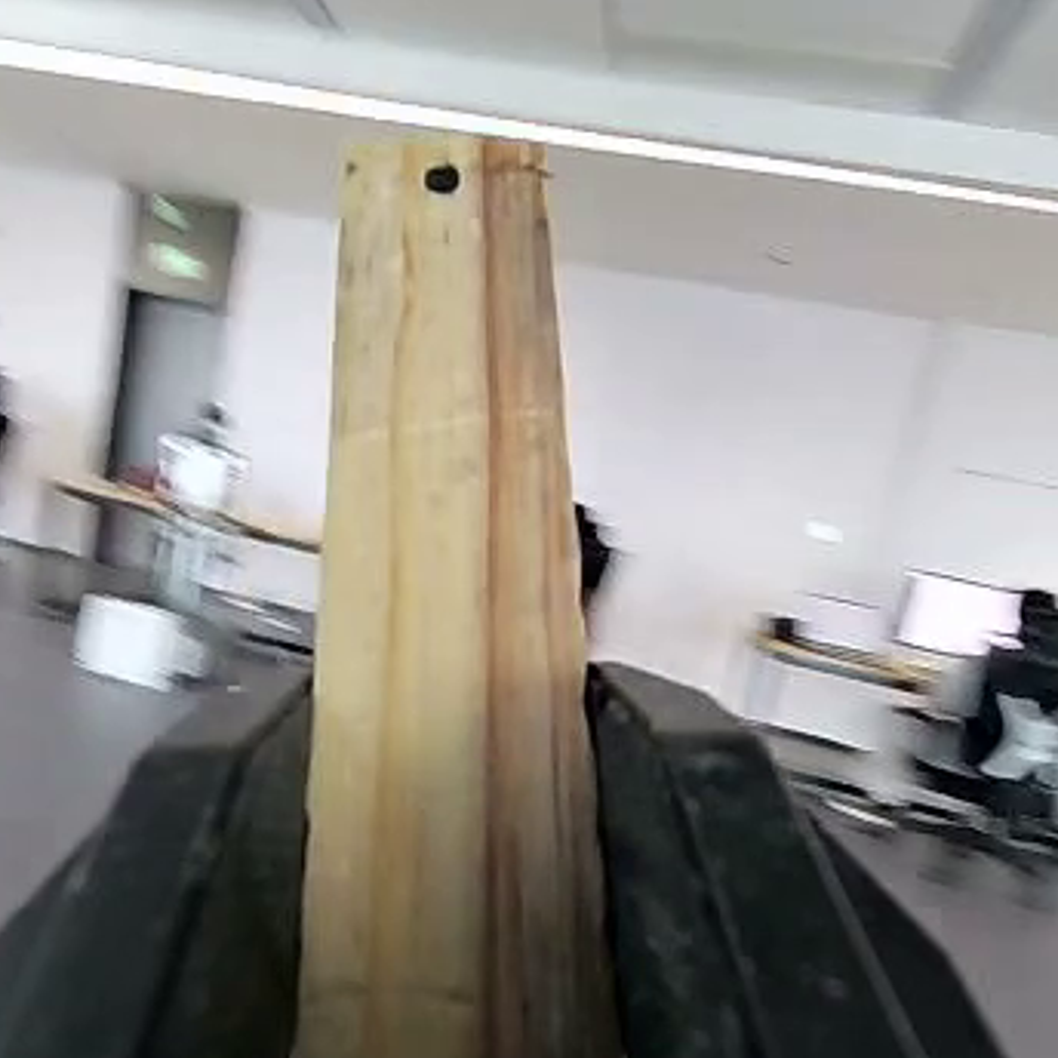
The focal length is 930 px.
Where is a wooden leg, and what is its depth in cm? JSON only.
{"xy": [450, 545], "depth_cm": 9.3}
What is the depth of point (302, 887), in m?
0.083
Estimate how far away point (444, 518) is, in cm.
9.5
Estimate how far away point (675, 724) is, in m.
0.080
